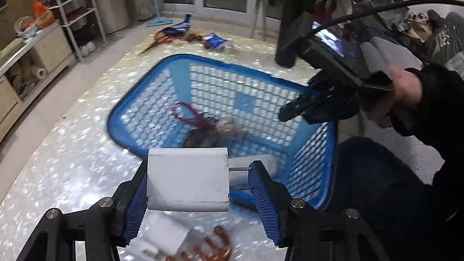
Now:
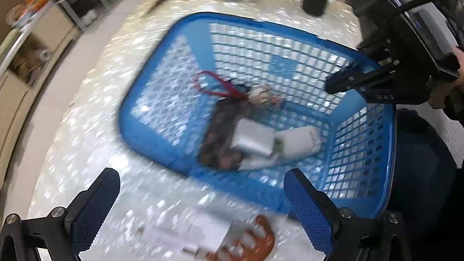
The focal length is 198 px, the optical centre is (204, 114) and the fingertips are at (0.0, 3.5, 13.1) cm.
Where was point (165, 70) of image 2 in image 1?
[149, 98]
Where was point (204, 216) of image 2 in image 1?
[166, 220]
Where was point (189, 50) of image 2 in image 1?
[170, 83]
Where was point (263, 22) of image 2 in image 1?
[230, 64]
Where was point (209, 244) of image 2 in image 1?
[168, 247]
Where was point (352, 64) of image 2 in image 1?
[301, 96]
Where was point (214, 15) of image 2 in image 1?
[193, 56]
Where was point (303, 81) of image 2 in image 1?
[262, 114]
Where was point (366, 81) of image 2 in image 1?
[308, 106]
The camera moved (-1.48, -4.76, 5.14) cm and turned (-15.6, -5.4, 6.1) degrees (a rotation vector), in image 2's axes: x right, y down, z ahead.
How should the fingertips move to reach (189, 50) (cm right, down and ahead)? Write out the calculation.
In image 1: (170, 83)
Lens distortion: small
Corrected for the turn = (170, 83) rotated by (15.6, 5.4, -6.1) degrees = (181, 28)
Parallax in y = 28 − 50 = -22 px
Pixels from centre = 28 − 114 = -86 px
Depth = (focal length × move down − pixels from centre × move ahead) / parallax = (198 × (-4.76) − (-86) × 5.14) / (-22) = (-942.48 − (-442.04)) / (-22) = -500.44 / (-22) = 22.7 cm
Right of the camera ≈ -1.9 cm
Down from the camera ≈ -7.6 cm
Offset = (right, down, depth) − fingertips = (-1.9, -7.6, 22.7) − (0.0, 3.5, 13.1) = (-1.9, -11.1, 9.6) cm
Between the fingers? no
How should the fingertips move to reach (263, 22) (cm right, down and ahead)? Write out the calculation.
In image 1: (230, 64)
Lens distortion: too large to triangulate
Depth by eye ≈ 18.5 cm
Right of the camera ≈ 6.2 cm
Down from the camera ≈ -9.7 cm
Offset = (right, down, depth) − fingertips = (6.2, -9.7, 18.5) − (0.0, 3.5, 13.1) = (6.2, -13.2, 5.4) cm
Between the fingers? no
